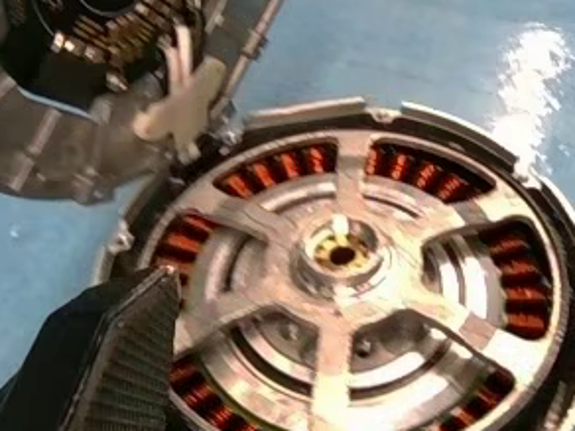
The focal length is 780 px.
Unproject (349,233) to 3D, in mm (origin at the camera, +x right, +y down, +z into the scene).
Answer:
(11, 3, 140)

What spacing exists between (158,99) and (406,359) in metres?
0.065

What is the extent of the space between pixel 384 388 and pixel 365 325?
0.43 inches

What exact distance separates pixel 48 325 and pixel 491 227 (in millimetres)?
85

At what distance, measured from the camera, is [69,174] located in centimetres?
13.3

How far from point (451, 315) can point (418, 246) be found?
0.014 metres

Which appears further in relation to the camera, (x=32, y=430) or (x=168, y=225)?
(x=168, y=225)

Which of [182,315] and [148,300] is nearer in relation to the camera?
[148,300]

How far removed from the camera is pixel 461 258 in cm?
13.8

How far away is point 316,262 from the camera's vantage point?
0.448 ft

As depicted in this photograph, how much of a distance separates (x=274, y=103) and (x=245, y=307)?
82 millimetres

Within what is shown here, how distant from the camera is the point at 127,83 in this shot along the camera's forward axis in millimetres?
139

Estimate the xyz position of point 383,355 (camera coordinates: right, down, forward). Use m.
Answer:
(0.016, 0.023, 0.129)

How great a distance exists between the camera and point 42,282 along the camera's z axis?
0.183 m

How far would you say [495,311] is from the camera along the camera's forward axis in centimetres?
13.2

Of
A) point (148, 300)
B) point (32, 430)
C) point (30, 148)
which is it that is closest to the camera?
point (32, 430)

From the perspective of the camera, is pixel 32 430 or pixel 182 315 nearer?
pixel 32 430

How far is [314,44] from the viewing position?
0.216 meters

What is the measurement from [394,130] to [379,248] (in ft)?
0.101

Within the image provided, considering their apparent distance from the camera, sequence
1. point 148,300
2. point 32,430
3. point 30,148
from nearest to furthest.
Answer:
point 32,430, point 148,300, point 30,148

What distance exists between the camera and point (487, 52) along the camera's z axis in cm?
21.5

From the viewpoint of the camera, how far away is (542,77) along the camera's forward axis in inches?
8.26

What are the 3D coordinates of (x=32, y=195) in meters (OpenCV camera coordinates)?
(-0.041, -0.003, 0.127)
